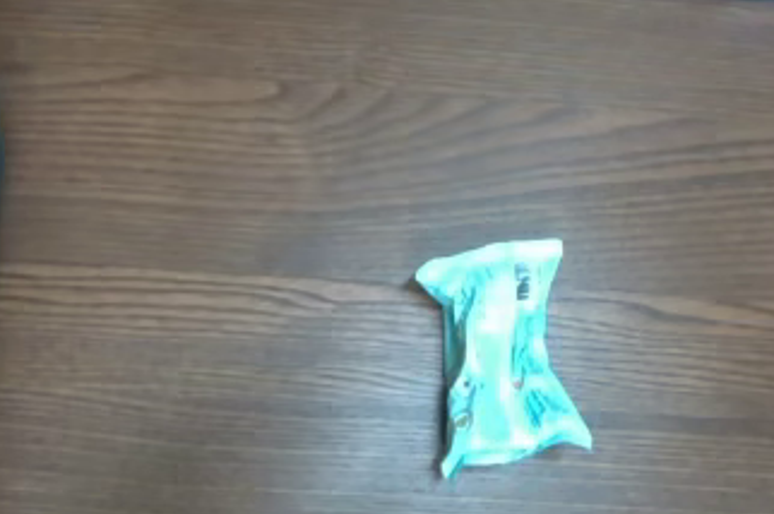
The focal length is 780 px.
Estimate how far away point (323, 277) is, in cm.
45.3
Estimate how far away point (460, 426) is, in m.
0.42
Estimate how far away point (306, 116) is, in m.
0.47
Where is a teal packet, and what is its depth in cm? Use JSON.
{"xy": [513, 416], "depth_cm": 42.4}
